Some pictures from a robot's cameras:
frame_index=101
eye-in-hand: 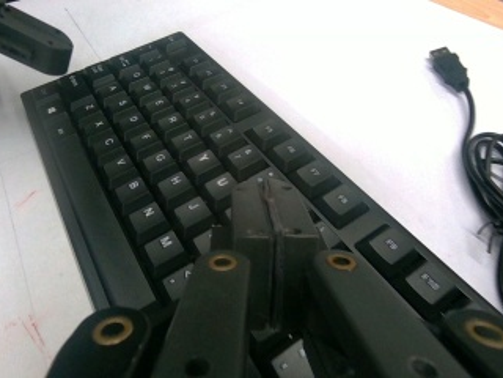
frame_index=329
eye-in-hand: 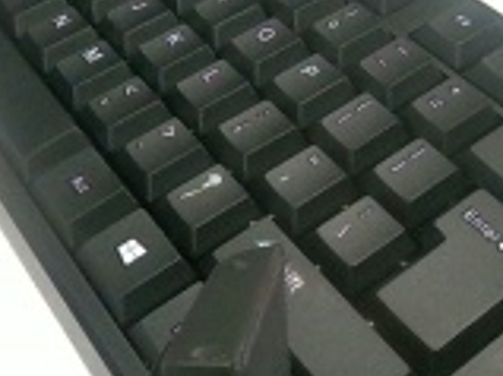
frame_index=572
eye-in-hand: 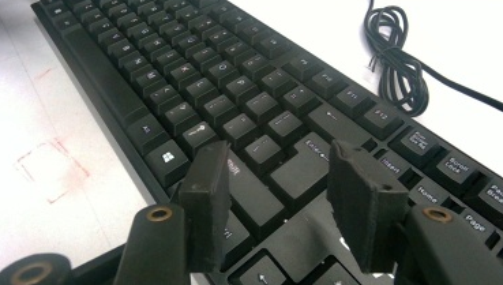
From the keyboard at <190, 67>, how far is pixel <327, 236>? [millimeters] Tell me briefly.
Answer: About 127 mm.
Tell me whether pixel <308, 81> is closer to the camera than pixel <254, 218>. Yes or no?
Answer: No.
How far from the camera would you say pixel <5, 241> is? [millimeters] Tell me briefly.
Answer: Roughly 142 mm from the viewpoint.
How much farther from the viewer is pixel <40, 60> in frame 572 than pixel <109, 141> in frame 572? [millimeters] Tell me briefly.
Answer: Pixel <40, 60> in frame 572 is 54 mm farther back.
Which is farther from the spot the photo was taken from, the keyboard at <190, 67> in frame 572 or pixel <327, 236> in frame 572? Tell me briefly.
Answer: the keyboard at <190, 67> in frame 572
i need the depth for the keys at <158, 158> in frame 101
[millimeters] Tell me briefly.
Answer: Maybe 176 mm.
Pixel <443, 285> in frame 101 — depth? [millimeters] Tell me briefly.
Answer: Estimated at 132 mm.
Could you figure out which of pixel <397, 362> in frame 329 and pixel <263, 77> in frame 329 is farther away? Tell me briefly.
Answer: Probably pixel <263, 77> in frame 329.
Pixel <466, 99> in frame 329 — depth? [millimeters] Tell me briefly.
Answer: It's 155 mm away.
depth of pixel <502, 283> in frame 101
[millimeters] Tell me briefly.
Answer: Roughly 155 mm from the viewpoint.
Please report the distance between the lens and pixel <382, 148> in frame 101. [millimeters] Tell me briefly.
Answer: Maybe 210 mm.
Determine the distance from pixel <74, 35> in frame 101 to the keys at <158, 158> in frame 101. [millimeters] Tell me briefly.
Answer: Straight line: 208 mm.
